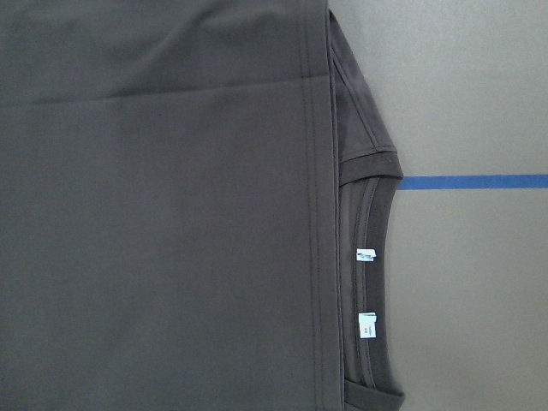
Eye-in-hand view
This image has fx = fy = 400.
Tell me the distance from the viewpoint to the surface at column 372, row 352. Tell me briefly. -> It's 30.3 cm away.
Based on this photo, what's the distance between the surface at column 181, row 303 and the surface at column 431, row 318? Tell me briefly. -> Around 19.6 cm.
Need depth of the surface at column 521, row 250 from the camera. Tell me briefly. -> 28.8 cm from the camera.
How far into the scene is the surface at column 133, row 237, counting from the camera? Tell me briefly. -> About 32.8 cm.
